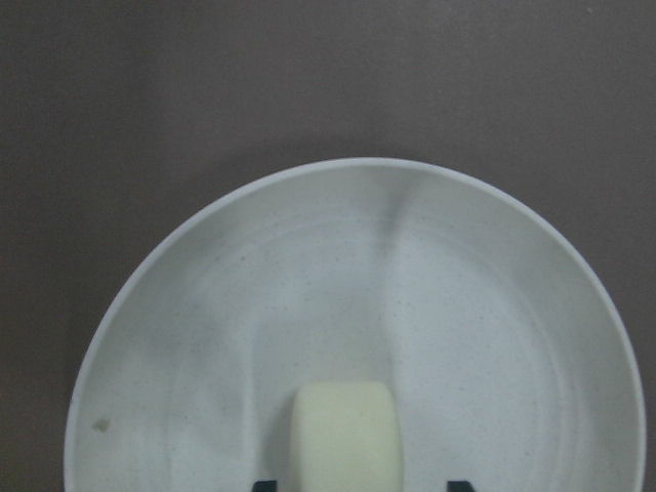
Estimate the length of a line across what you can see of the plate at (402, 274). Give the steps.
Actual size: about 18.9 cm
Edges: (100, 324), (621, 324)
Size in pixels = 621 - 100 = 521 px
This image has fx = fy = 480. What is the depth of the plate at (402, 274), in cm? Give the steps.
Distance = focal length * actual size / size in pixels = 480 * 18.9 / 521 = 17.4 cm
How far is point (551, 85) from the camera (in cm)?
19.8
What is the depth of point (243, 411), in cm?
18.5
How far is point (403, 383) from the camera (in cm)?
19.0
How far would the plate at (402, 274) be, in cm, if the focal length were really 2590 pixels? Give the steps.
Distance = focal length * actual size / size in pixels = 2590 * 18.9 / 521 = 94.0 cm
